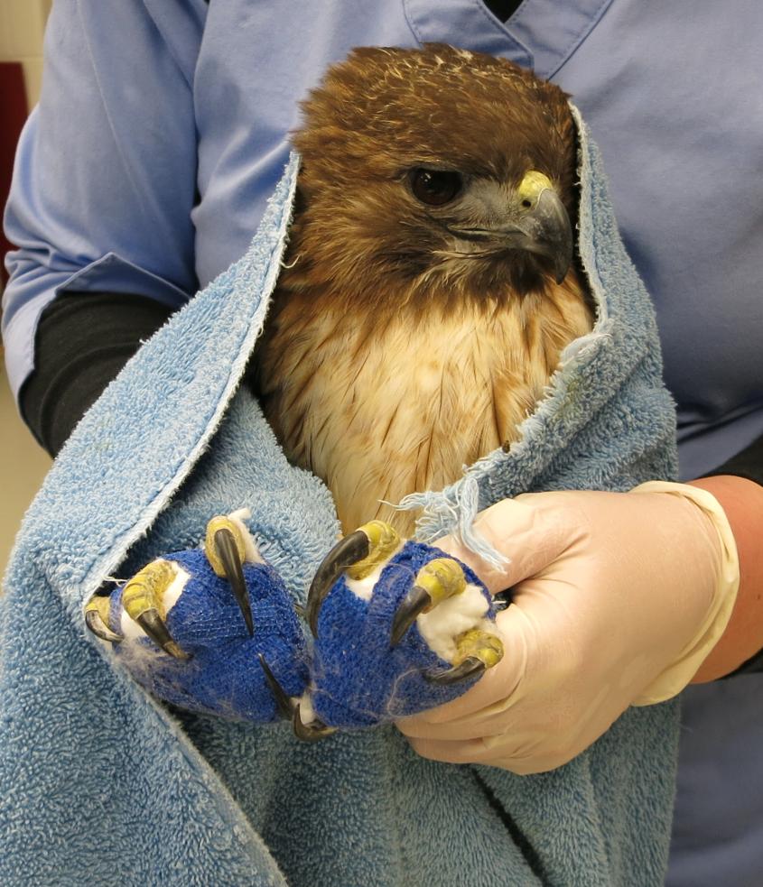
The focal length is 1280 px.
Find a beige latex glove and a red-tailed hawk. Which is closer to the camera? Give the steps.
Beige latex glove: pixel (588, 620), depth ≈ 35.7 cm
Red-tailed hawk: pixel (421, 272), depth ≈ 41.0 cm
Depths: 35.7 < 41.0
Closer to the camera: beige latex glove
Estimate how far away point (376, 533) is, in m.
0.308
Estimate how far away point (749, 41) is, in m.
0.427
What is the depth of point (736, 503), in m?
0.415
